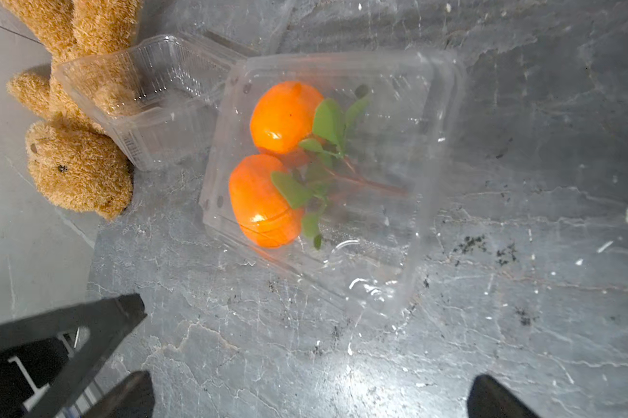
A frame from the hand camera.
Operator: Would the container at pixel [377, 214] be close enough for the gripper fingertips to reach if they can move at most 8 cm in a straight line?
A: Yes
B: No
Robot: B
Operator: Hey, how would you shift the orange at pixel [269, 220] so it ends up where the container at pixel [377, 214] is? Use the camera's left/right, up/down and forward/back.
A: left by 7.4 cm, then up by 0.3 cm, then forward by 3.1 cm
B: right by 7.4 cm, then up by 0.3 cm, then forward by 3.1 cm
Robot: B
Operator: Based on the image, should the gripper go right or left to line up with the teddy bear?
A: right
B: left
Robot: B
